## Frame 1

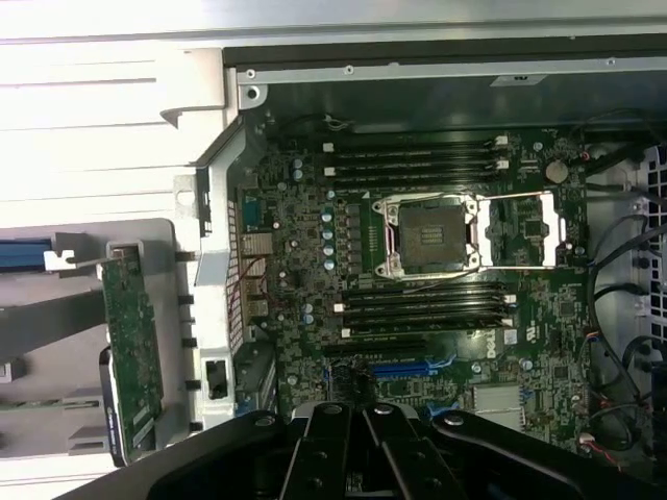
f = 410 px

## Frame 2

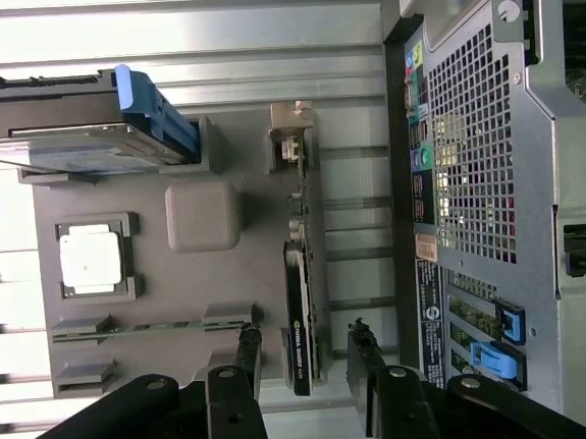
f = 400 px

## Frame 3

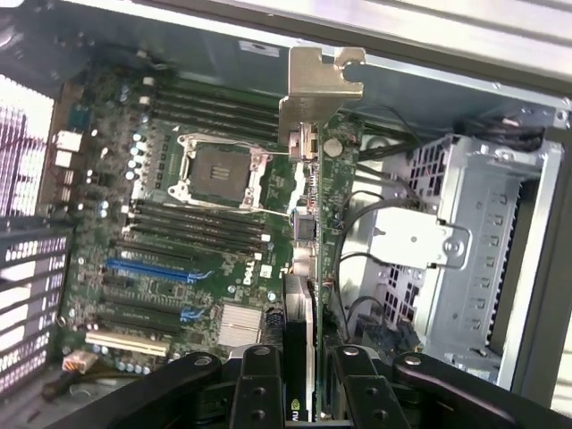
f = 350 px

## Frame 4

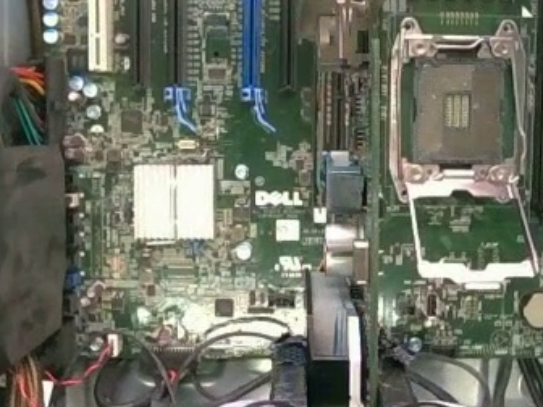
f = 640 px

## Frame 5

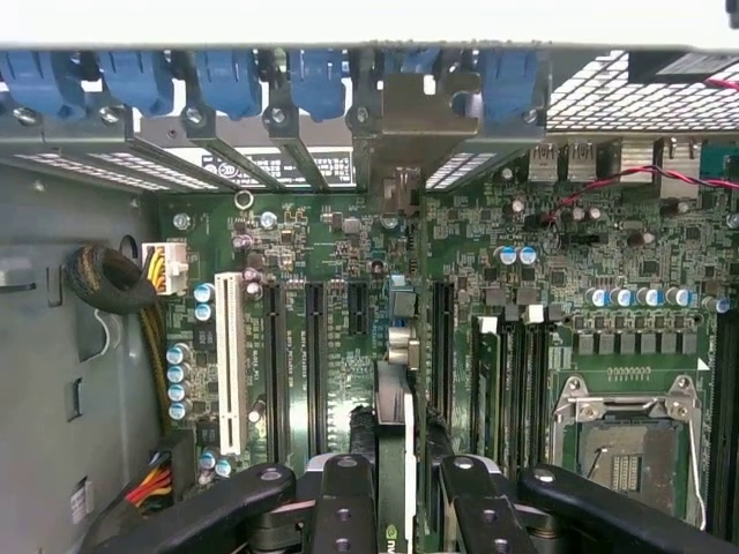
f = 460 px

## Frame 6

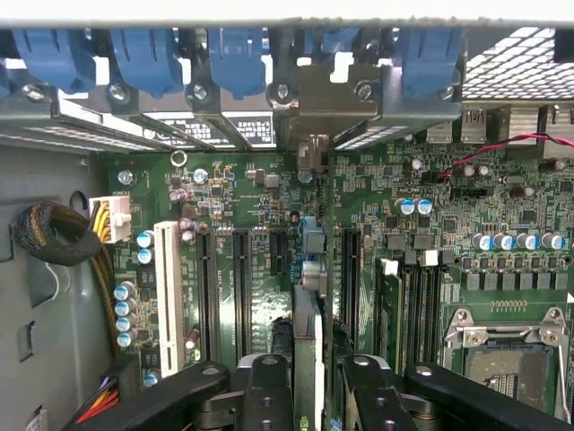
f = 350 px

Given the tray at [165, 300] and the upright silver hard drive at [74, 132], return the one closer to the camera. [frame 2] upright silver hard drive
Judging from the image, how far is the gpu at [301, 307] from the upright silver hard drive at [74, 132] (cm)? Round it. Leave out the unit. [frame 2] 15
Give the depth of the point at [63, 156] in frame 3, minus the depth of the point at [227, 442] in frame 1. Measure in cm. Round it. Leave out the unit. 26
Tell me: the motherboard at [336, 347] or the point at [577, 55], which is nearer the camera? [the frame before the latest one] point at [577, 55]
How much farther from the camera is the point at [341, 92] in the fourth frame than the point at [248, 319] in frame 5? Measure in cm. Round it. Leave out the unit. 13
